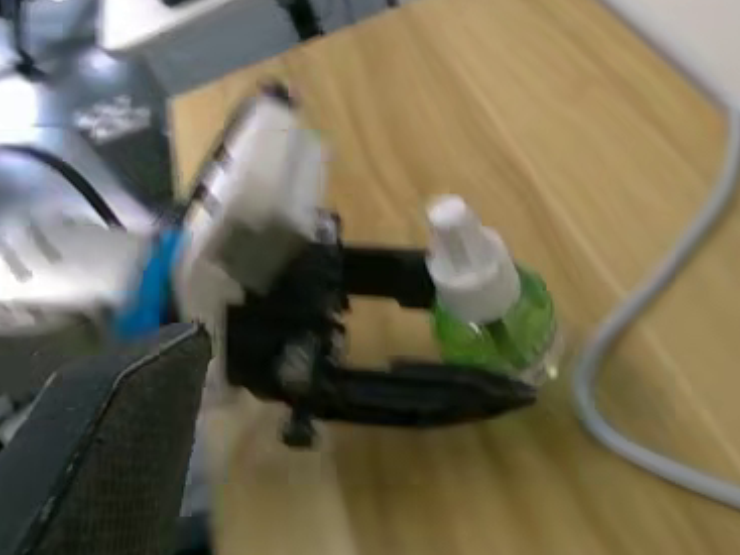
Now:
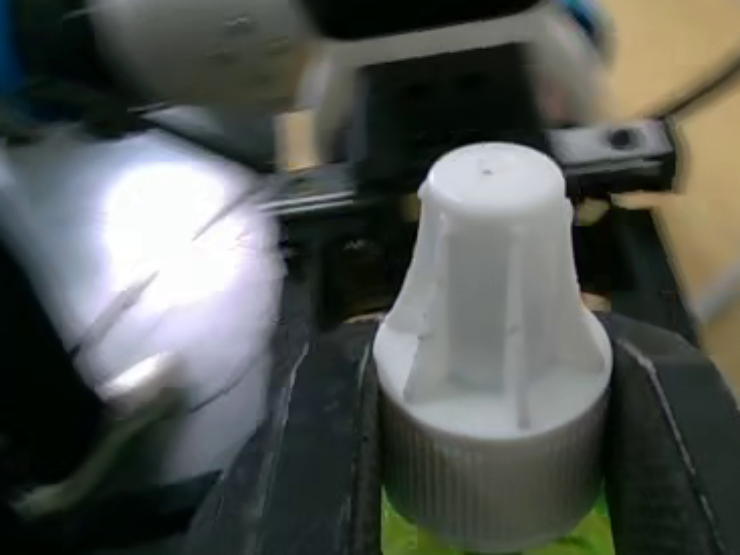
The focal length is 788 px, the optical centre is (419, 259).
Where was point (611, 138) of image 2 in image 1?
moved
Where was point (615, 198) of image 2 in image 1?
moved
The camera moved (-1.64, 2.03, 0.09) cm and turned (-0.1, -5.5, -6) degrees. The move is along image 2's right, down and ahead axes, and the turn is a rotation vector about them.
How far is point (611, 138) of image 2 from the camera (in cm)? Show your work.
In image 1: it moved, so can't triangulate
Depth by eye ≈ 14.2 cm
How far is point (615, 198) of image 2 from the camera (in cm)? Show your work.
In image 1: it moved, so can't triangulate
Depth by eye ≈ 14.3 cm
